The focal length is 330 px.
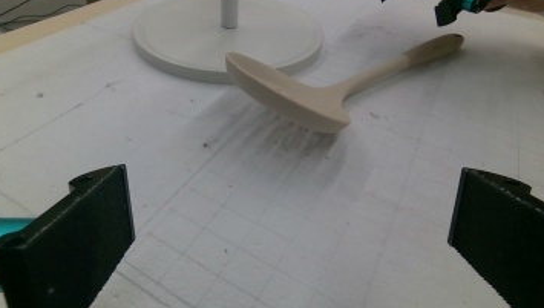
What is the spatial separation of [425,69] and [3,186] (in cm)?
38.2

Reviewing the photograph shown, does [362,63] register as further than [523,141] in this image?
Yes

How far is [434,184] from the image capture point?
23.5 cm

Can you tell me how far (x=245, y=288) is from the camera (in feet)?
0.549

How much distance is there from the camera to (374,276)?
180 mm

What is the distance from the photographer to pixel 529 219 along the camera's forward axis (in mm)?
73

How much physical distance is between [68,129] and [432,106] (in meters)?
0.307

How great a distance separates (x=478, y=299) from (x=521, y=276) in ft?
0.407

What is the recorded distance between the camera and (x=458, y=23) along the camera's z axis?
0.467 meters

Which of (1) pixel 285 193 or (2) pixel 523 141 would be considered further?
(2) pixel 523 141

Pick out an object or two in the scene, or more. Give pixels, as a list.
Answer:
- spoon (293, 94)

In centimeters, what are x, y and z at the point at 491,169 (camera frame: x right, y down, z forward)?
(16.2, 1.1, 25.3)

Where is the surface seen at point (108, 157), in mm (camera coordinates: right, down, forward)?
(-114, 2, 225)

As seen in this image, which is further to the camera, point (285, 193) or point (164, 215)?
point (285, 193)

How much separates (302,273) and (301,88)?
167mm

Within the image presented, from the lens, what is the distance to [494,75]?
36.3cm

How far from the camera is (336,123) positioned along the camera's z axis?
236 millimetres

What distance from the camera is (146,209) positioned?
0.197 metres
